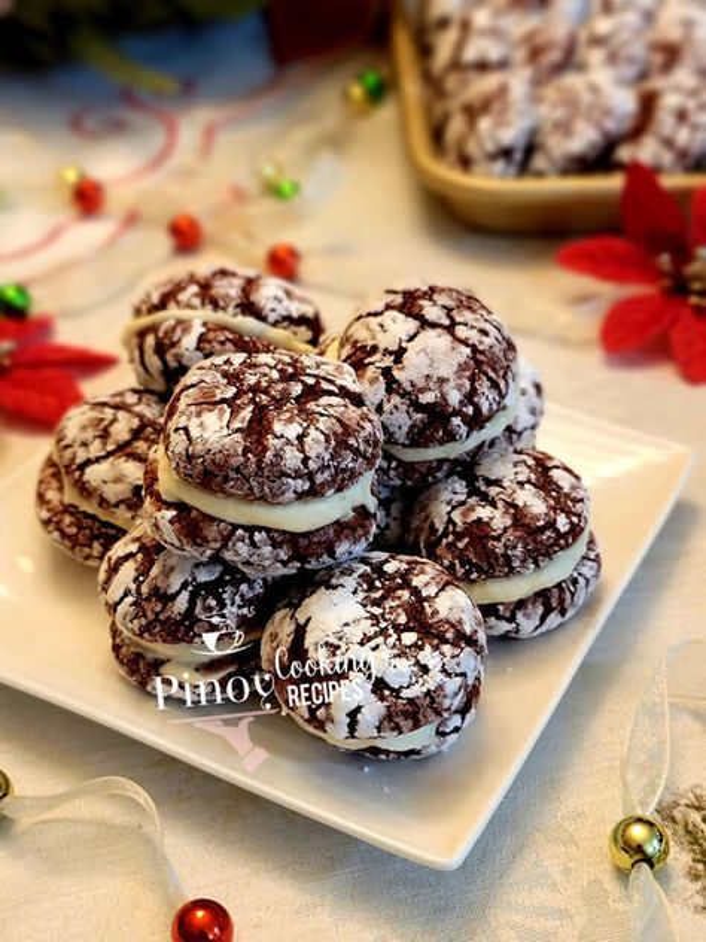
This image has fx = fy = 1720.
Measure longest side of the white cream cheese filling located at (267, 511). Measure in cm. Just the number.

5.0

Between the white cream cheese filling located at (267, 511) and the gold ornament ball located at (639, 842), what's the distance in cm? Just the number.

11.6

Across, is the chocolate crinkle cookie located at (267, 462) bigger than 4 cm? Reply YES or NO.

YES

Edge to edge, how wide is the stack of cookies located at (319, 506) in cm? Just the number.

13.6

